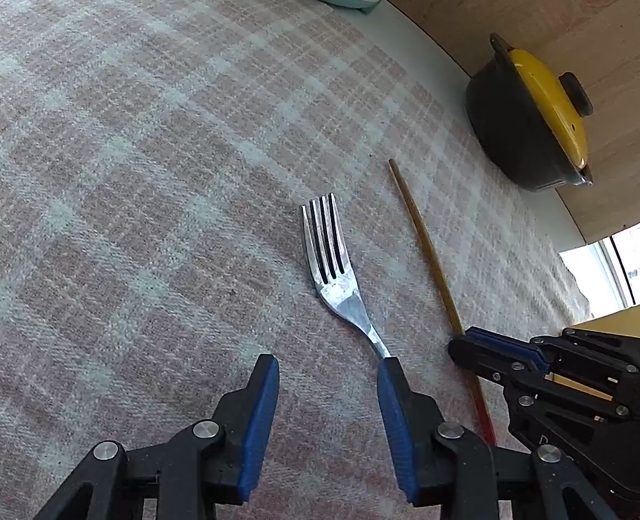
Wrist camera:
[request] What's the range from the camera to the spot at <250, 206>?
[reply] Roughly 14.9 centimetres
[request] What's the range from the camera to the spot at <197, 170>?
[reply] Roughly 14.0 centimetres
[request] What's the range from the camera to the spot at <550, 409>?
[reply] Roughly 11.0 centimetres
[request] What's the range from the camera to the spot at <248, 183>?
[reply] Roughly 15.1 centimetres
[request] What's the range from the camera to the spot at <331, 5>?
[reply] Roughly 24.8 centimetres
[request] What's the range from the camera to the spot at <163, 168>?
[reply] Roughly 13.1 centimetres
